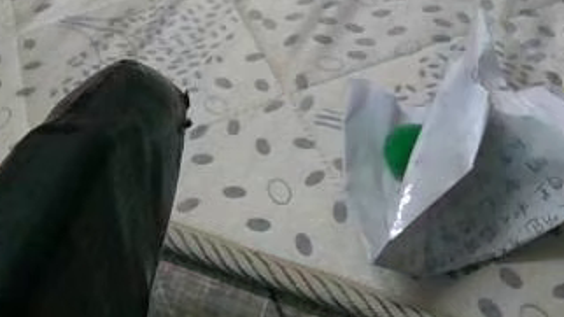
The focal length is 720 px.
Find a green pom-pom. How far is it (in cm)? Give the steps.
Pixel: (394, 140)
Opposite edges: (390, 169), (406, 125)
Apparent size = √((406 − 390)² + (169 − 125)²) = 47 px
Physical size ≈ 1.7 cm
Depth = focal length × physical size ÷ apparent size = 720 × 1.7 ÷ 47 = 26.0 cm
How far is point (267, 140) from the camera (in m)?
0.284
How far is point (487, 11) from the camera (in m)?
0.329
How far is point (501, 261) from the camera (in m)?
0.239
